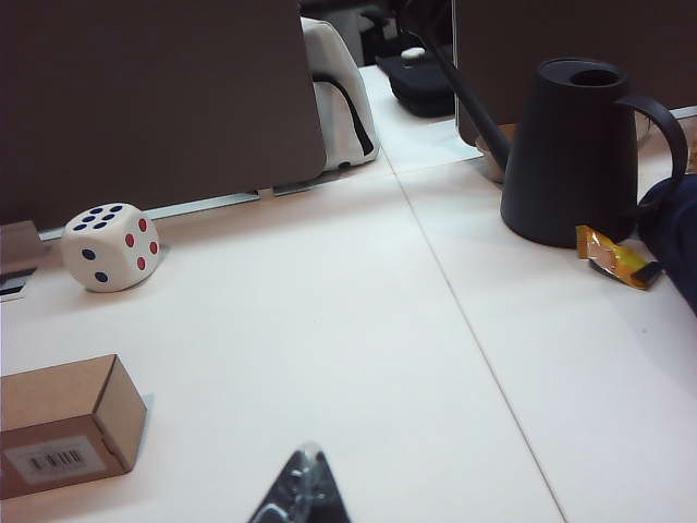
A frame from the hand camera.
Q1. The spot at pixel (x=437, y=184) is how far from the spot at pixel (x=610, y=73)?
[1] 40.1 centimetres
[2] 26.9 centimetres
[3] 12.1 centimetres
[4] 18.1 centimetres
A1. [2]

Q2. is the camera less than 100 centimetres away from the spot at pixel (x=645, y=275)
[1] Yes
[2] No
A2. [1]

Q3. What depth does the camera see the spot at pixel (x=610, y=73) at?
[1] 79.5 centimetres
[2] 48.8 centimetres
[3] 30.0 centimetres
[4] 129.5 centimetres
A3. [2]

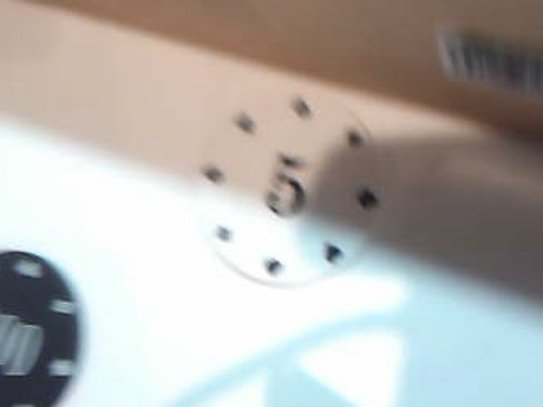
Q4. The spot at pixel (x=406, y=67) is how far from the spot at pixel (x=324, y=329)?
[1] 5.2 centimetres
[2] 2.7 centimetres
A4. [1]

Q5. is the camera less than 7.1 centimetres away from the spot at pixel (x=406, y=67)
[1] Yes
[2] No
A5. [2]

Q6. What depth does the camera see the spot at pixel (x=26, y=43) at?
[1] 6.8 centimetres
[2] 10.8 centimetres
[3] 17.2 centimetres
A6. [3]

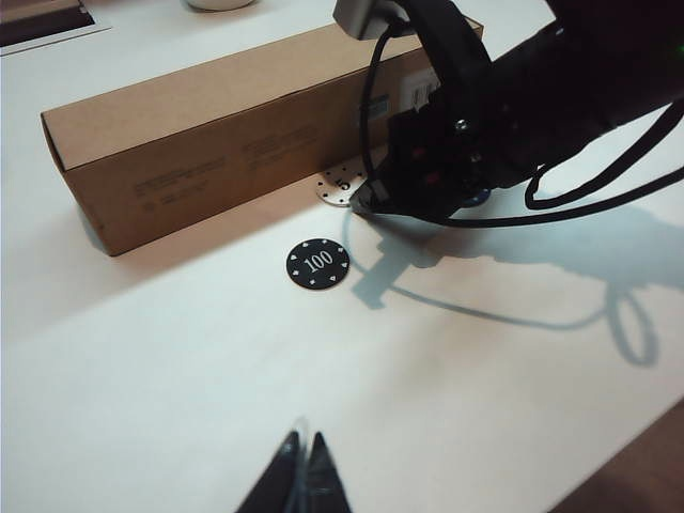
Q7. The spot at pixel (x=507, y=346) is how far from the spot at pixel (x=597, y=129)?
[1] 11.6 centimetres
[2] 18.4 centimetres
[3] 7.3 centimetres
A7. [1]

Q8. is the camera less than 100 centimetres away from the spot at pixel (x=58, y=104)
[1] Yes
[2] No
A8. [1]

Q9. What depth does the camera see the spot at pixel (x=325, y=379) at?
[1] 24.7 centimetres
[2] 5.2 centimetres
[3] 11.3 centimetres
[4] 54.0 centimetres
A9. [1]

